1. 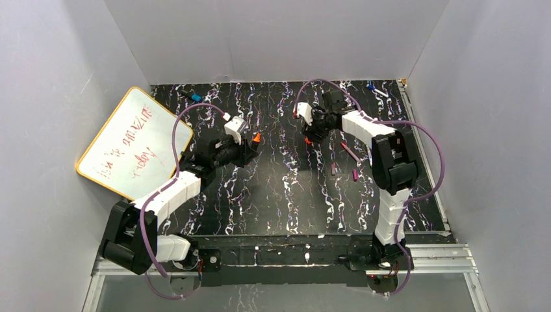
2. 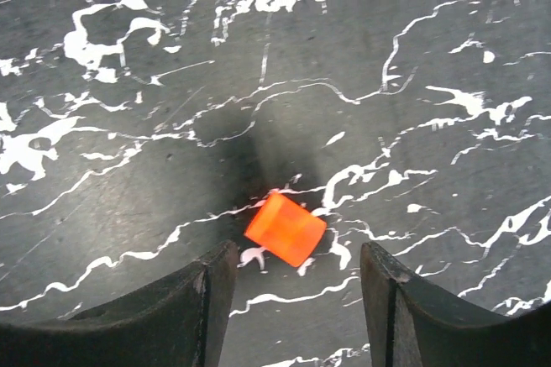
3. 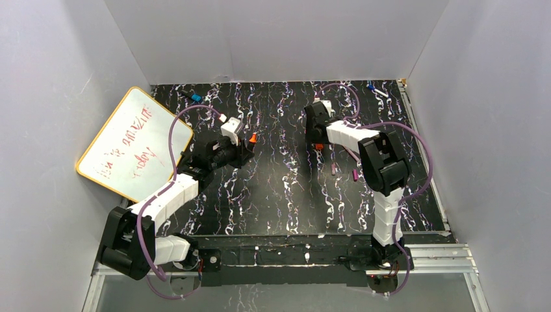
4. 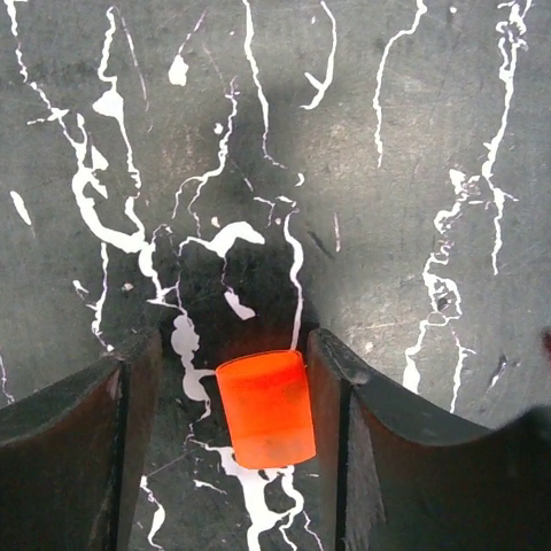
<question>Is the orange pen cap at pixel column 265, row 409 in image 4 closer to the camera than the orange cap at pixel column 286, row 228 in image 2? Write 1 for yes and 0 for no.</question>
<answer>1</answer>
